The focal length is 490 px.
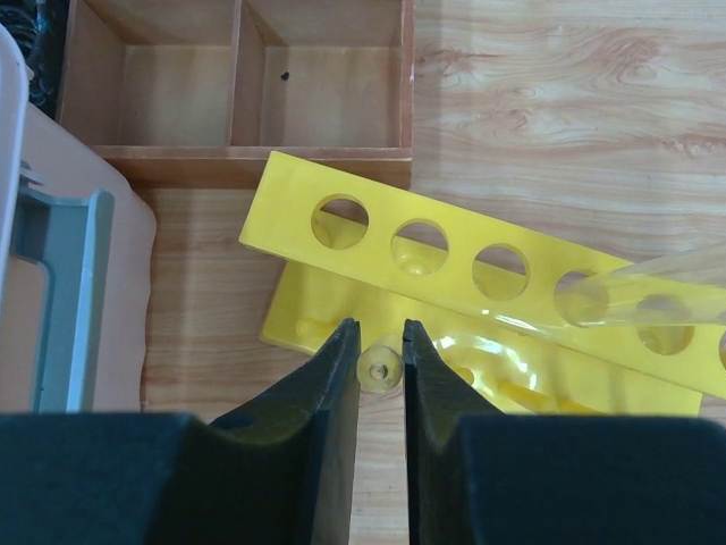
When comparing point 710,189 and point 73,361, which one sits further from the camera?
point 710,189

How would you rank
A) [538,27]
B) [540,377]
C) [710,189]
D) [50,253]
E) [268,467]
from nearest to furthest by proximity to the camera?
[268,467]
[50,253]
[540,377]
[710,189]
[538,27]

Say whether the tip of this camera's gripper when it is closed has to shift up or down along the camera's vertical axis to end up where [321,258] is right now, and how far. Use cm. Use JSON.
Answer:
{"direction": "up", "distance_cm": 2.4}

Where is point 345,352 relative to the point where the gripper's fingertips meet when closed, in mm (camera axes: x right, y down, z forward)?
(-10, 0, -35)

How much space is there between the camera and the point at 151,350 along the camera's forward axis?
10.90 inches

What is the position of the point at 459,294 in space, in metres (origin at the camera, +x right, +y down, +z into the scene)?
(0.036, 0.008, 0.175)

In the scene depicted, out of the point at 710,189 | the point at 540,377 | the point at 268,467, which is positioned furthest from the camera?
the point at 710,189

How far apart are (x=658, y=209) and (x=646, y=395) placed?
0.107 meters

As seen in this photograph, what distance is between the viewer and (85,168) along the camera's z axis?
212 mm

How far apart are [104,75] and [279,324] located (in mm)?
169

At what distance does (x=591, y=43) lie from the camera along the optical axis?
0.284 m

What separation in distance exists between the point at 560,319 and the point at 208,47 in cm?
25.5

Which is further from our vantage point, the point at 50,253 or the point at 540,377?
the point at 540,377

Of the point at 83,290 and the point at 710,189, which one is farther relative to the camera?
the point at 710,189

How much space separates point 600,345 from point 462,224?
67 millimetres

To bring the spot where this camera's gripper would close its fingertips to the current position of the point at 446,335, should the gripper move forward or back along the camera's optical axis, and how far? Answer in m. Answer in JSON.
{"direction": "forward", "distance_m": 0.095}

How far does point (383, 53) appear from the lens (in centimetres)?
28.8

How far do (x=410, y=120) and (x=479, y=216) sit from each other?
0.257ft

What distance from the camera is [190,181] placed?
27.6 cm

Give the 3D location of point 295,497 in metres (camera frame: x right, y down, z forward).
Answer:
(-0.008, 0.026, 0.058)

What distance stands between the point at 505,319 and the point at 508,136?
0.146 meters

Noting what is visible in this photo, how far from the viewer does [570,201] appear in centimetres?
27.1

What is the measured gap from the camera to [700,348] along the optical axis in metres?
0.165

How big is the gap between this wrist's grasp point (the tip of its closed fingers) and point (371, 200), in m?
0.058

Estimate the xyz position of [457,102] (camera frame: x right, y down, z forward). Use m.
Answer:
(0.057, -0.101, 0.285)

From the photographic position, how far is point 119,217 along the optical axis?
237 mm

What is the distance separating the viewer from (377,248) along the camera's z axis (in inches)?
7.20
